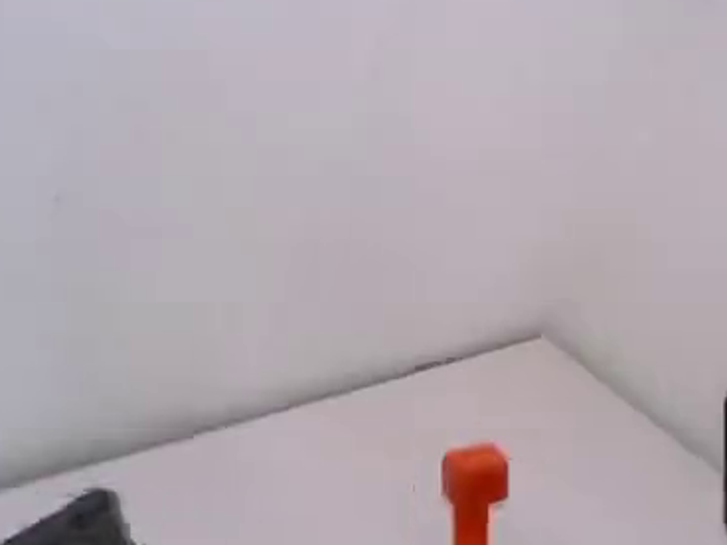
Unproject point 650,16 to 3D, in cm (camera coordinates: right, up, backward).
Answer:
(31.4, 28.0, -80.2)

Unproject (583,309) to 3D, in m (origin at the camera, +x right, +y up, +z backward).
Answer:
(0.297, -0.050, -1.013)

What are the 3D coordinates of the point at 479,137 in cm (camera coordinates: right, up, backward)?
(10.9, 12.7, -71.6)

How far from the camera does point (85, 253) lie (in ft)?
1.66

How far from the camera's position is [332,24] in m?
0.54

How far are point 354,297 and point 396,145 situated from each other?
153mm

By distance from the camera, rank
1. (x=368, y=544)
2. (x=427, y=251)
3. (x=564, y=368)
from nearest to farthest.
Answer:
(x=368, y=544) → (x=427, y=251) → (x=564, y=368)

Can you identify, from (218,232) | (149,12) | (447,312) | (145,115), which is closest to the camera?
(149,12)

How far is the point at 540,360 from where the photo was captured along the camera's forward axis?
974 millimetres

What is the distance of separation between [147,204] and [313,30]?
0.524ft

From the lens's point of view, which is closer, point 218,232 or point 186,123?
point 186,123

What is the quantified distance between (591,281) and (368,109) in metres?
0.52

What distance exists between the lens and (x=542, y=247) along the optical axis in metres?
0.92

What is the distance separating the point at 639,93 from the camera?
87.6cm

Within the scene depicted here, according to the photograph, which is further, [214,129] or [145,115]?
[214,129]

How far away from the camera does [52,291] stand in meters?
0.51

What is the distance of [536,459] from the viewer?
78.5 centimetres

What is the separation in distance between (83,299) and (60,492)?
0.14 meters

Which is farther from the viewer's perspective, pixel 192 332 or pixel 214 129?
pixel 192 332

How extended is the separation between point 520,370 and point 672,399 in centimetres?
19.9

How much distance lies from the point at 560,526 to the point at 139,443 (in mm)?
376

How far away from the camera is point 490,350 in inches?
38.43

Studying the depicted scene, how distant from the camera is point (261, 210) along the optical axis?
1.924ft
